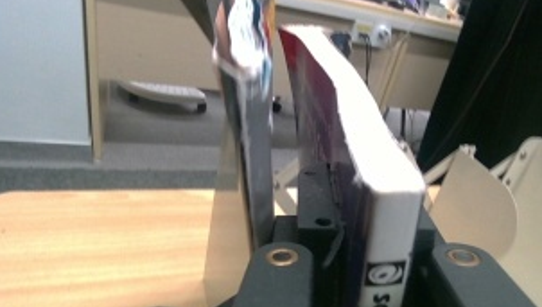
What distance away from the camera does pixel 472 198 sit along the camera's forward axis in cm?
35.7

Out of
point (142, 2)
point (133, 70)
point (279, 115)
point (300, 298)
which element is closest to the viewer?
point (300, 298)

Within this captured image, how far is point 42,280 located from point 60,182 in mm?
1204

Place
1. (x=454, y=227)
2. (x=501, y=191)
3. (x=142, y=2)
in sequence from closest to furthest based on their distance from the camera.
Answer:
(x=501, y=191)
(x=454, y=227)
(x=142, y=2)

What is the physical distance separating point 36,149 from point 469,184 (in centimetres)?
155.2

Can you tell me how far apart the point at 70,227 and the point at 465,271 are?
407mm

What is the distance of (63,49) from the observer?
1.36 m

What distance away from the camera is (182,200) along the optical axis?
0.47 metres

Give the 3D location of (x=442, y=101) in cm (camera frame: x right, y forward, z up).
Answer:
(72.8, 160.2, 22.2)

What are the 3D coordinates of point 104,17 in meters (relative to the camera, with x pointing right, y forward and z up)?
(-0.541, 1.350, 0.447)

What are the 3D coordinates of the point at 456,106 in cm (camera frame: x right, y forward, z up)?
(78.1, 157.7, 19.7)

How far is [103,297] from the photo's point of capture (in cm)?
33.2

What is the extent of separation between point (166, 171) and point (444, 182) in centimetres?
133.7

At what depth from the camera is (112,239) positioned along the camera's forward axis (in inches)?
15.38

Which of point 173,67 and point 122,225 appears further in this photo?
point 173,67

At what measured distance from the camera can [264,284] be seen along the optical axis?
6.4cm

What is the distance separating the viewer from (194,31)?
1443 millimetres

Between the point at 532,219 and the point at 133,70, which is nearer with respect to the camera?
the point at 532,219

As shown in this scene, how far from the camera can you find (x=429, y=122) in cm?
165.3

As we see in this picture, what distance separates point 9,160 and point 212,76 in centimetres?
78.6

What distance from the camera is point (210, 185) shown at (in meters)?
1.56

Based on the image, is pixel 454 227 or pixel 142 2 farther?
pixel 142 2

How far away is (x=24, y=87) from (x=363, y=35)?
1.25m
